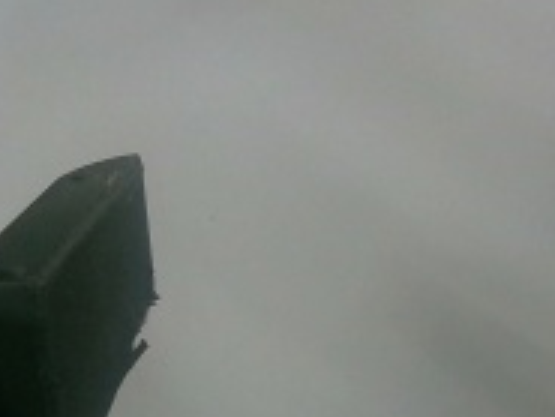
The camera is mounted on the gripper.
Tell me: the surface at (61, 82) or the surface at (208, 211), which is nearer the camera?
the surface at (208, 211)
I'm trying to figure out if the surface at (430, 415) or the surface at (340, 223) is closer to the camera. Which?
the surface at (430, 415)
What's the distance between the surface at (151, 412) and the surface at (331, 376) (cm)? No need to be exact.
4cm
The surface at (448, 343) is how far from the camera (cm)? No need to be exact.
14cm
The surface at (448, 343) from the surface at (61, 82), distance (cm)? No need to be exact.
14cm
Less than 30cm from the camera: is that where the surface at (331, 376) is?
yes
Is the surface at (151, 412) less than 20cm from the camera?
yes
